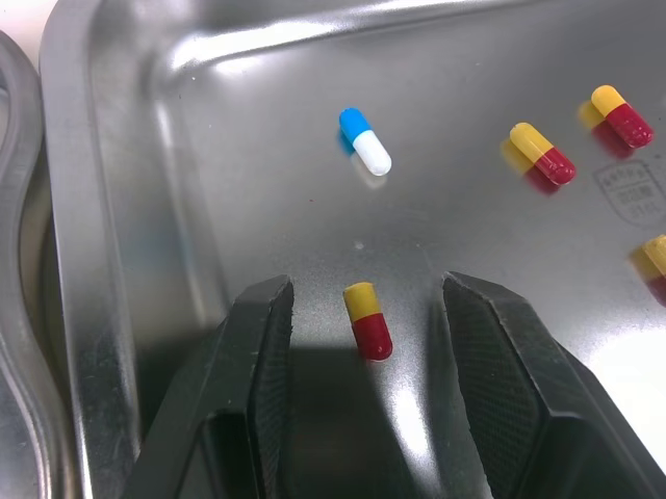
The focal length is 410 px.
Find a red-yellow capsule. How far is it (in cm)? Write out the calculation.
Pixel: (533, 145)
Edge pixels: (513, 127), (570, 180)
Size in the image = sqrt((570 - 513)^2 + (180 - 127)^2) = 78 px
Physical size: about 2.3 cm
Depth = focal length * physical size / size in the image = 410 * 2.3 / 78 = 12.1 cm
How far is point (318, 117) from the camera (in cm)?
12.7
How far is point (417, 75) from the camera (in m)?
0.136
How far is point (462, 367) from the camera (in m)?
0.085
